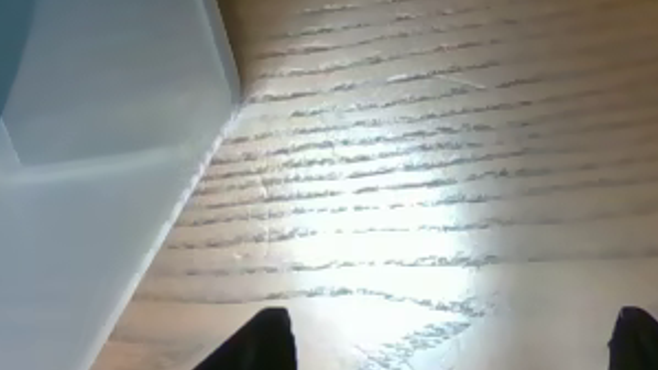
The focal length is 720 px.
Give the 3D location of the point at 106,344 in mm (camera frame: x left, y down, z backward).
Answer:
(69, 50, -251)

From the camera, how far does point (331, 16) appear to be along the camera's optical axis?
0.183 metres

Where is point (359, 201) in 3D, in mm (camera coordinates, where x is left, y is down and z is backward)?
(-9, 4, -206)

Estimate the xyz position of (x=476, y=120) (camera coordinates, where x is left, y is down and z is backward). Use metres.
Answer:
(-0.039, -0.017, -0.187)

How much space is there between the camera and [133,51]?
0.192 meters

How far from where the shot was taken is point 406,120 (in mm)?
191

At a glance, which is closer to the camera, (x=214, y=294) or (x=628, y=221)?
(x=628, y=221)

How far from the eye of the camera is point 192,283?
0.232 meters

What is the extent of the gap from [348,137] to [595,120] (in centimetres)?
6.7

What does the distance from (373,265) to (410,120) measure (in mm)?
48

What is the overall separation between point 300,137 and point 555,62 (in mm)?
72

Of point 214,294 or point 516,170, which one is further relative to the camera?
point 214,294

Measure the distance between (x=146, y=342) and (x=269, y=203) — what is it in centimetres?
6.9

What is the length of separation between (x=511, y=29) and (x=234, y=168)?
0.087m

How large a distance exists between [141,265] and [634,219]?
0.144 m

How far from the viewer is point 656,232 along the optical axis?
0.189 metres

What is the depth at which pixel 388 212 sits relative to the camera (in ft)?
0.674

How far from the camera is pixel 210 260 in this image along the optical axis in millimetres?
227

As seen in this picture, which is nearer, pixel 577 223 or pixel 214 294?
pixel 577 223

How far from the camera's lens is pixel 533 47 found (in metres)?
0.174

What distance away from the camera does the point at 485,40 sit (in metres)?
0.176
